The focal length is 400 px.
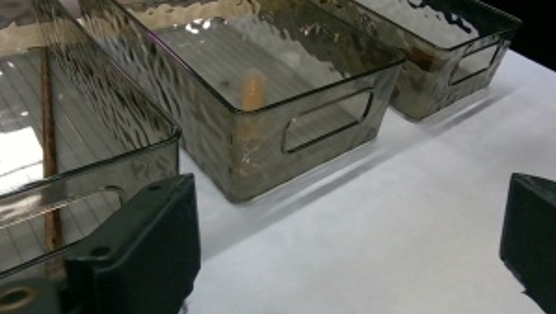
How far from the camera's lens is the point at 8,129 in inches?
11.92

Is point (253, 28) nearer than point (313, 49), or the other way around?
point (313, 49)

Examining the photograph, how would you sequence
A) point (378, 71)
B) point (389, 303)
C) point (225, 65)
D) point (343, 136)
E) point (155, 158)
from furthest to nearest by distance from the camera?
point (225, 65) > point (343, 136) > point (378, 71) > point (389, 303) > point (155, 158)

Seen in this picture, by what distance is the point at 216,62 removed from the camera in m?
0.41

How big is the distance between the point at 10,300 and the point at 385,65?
0.26 m

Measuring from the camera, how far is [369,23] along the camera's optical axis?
1.200ft

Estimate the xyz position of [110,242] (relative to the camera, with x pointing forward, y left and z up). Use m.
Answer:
(0.070, 0.028, -0.014)

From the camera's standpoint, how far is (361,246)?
256 millimetres

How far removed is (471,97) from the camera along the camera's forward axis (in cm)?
41.7

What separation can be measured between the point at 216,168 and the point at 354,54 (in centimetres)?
15.5

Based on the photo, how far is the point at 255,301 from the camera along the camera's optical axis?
221 mm

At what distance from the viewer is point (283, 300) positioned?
0.22 m

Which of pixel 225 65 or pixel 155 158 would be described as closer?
pixel 155 158

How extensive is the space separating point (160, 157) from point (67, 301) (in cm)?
13.7

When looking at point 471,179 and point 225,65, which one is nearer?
point 471,179

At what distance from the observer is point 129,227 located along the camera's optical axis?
0.246ft

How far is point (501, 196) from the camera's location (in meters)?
0.31

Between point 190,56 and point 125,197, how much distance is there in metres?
0.24

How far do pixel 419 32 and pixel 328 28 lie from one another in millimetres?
200

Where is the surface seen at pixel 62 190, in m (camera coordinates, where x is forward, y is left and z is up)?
(0.177, 0.089, -0.014)

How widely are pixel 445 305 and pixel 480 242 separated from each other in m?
0.07

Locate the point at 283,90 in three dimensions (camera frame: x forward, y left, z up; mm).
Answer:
(381, -6, 63)

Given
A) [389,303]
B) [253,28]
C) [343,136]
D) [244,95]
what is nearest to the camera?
[389,303]
